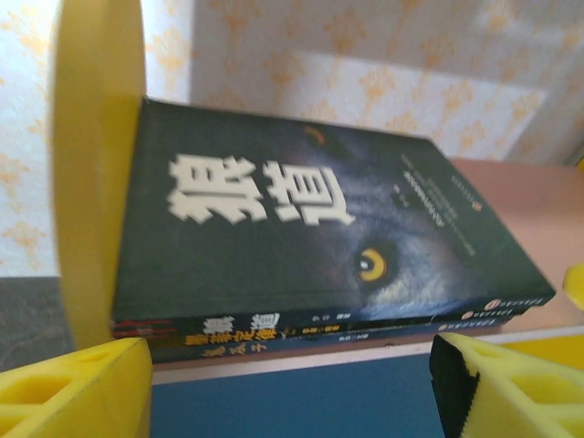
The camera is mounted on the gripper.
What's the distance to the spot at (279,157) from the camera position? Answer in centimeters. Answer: 21.1 cm.
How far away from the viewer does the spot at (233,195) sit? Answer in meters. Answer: 0.176 m.
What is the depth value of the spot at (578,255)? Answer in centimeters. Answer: 29.4 cm.
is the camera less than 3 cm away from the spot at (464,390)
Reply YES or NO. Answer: NO.
